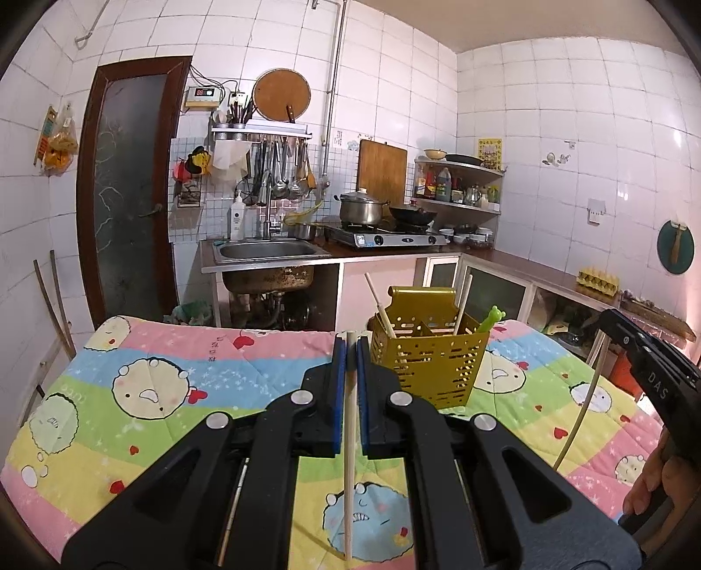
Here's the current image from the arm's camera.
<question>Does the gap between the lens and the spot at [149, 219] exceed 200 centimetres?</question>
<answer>No.</answer>
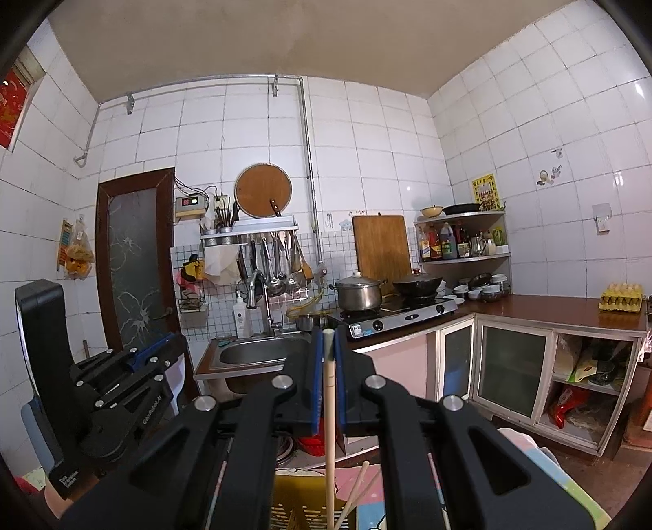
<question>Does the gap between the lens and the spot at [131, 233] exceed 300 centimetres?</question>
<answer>No.</answer>
